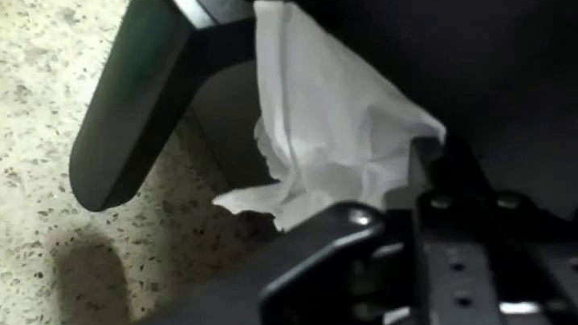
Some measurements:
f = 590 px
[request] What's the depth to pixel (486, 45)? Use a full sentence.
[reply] From where the picture was taken, pixel (486, 45) is about 14.5 cm away.
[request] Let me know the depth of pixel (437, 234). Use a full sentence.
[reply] Along the camera's viewing axis, pixel (437, 234) is 10.8 cm out.
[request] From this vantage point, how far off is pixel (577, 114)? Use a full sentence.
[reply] The photo places pixel (577, 114) at a depth of 13.6 cm.
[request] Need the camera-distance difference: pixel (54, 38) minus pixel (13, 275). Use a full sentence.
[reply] The distance from the camera to pixel (54, 38) exceeds that to pixel (13, 275) by 6.0 cm.
